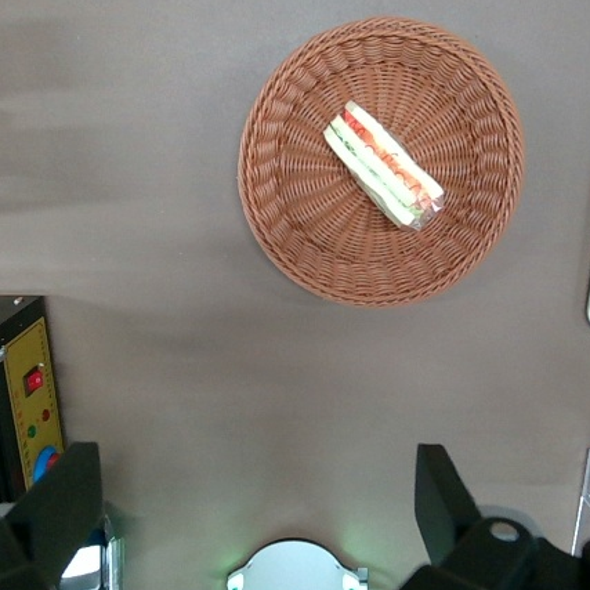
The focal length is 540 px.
I'm wondering whether the wicker basket near (431,90) is less wide than 710 mm. Answer yes or no. yes
How far does the camera sit from the wicker basket near (431,90) (millimetres)? 568 mm
